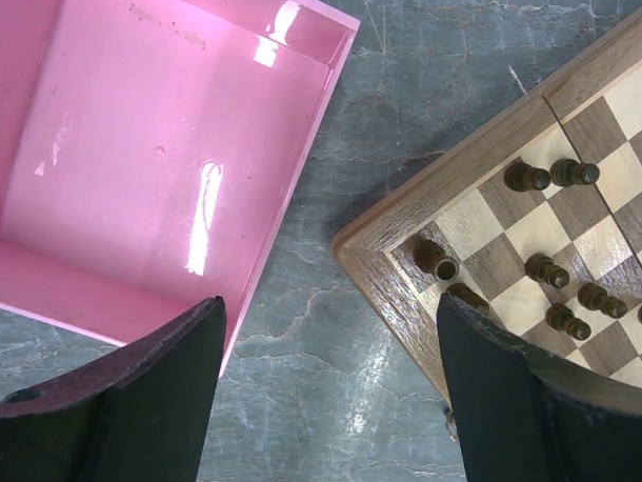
1. To slide the board at [613, 227] to the nearest side edge of the photo, which way should it move, right or left?
right
2. If this photo were flipped vertically, which side would the board at [613, 227] be on, left or right?
right
